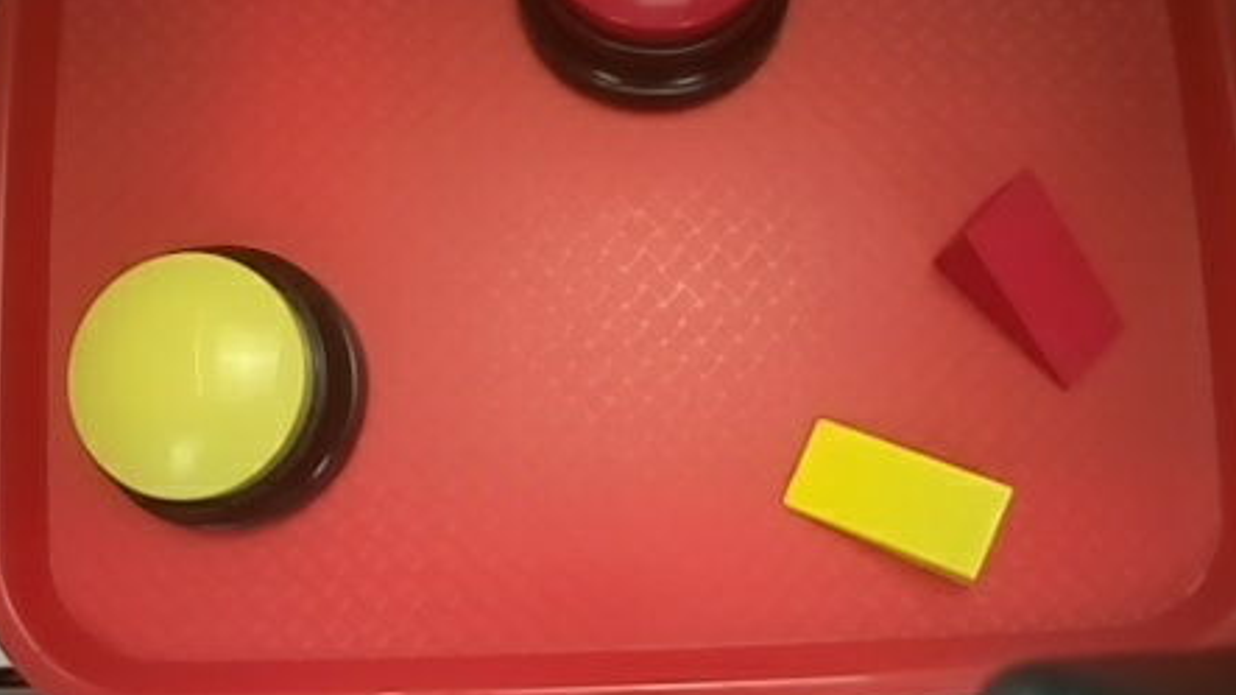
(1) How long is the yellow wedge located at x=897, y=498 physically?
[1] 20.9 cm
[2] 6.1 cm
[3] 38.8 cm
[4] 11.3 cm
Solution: 2
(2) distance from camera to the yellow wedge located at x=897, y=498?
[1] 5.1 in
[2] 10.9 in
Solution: 2
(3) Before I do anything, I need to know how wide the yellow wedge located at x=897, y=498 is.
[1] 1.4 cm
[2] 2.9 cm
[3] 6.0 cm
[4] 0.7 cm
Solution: 2
